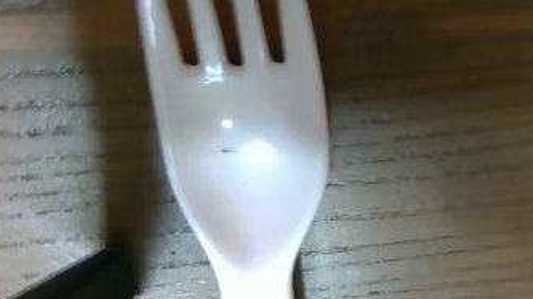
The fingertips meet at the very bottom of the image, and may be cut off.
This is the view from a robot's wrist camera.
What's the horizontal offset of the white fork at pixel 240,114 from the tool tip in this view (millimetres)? left: 14 millimetres
